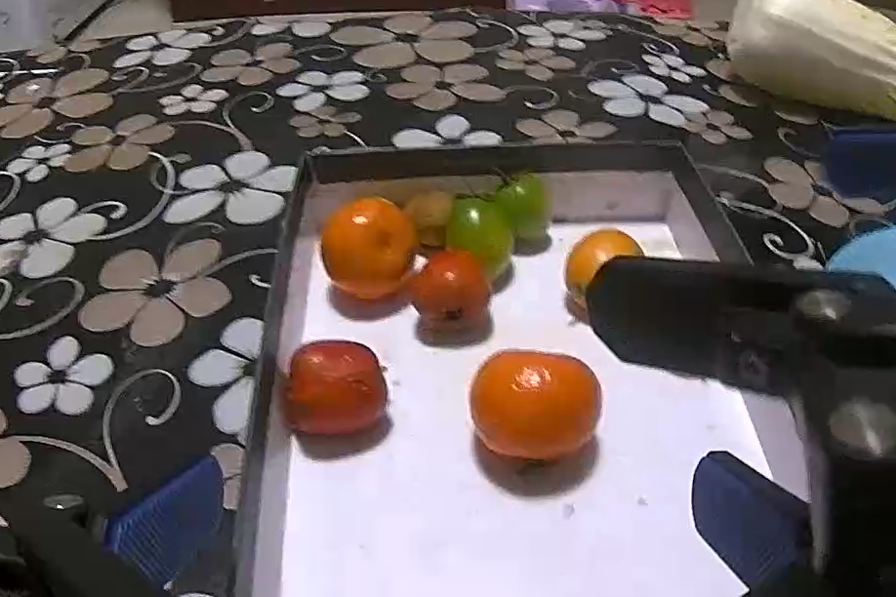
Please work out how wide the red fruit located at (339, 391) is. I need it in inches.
1.3 in.
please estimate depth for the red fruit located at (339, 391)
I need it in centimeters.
23.0 cm.
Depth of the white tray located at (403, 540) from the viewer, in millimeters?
217 mm.
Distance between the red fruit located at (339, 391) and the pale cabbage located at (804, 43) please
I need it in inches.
14.8 in.
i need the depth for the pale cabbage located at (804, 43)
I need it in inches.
16.4 in.
